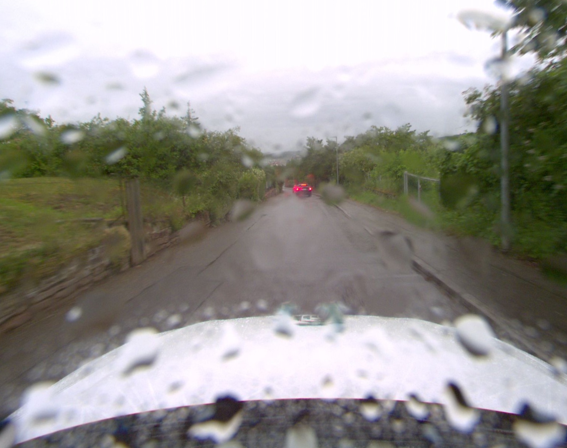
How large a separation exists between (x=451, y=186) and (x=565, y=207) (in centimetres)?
534

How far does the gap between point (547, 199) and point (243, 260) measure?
5585 mm

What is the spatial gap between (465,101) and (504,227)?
2640 mm

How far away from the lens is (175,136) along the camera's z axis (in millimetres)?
15604

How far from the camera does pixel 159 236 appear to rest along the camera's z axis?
8390mm

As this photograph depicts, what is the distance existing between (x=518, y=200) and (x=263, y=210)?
15.1m

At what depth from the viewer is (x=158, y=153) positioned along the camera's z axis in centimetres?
1375

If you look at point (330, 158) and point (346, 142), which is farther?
point (330, 158)

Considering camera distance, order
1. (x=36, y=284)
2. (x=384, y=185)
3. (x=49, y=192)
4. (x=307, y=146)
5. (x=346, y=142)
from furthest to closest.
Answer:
(x=307, y=146) → (x=346, y=142) → (x=384, y=185) → (x=49, y=192) → (x=36, y=284)

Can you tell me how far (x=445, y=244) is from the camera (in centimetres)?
765

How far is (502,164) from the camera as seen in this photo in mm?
7316

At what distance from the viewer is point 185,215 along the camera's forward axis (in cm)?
994

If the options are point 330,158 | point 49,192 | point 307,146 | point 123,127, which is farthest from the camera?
point 307,146

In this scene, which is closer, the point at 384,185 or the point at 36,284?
the point at 36,284

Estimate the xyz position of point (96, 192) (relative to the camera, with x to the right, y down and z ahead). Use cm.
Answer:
(-519, -92, 1051)

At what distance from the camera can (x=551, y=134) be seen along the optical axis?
5.37 metres

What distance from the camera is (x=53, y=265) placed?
4.85m

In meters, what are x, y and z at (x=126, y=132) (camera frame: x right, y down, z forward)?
(-5.64, -3.32, 13.21)

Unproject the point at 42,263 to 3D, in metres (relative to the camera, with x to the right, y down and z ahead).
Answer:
(-2.86, 0.43, 4.65)

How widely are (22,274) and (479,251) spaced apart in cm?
702

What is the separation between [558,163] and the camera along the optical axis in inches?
203

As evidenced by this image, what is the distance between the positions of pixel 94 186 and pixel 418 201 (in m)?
11.3

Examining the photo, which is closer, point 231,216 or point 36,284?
point 36,284
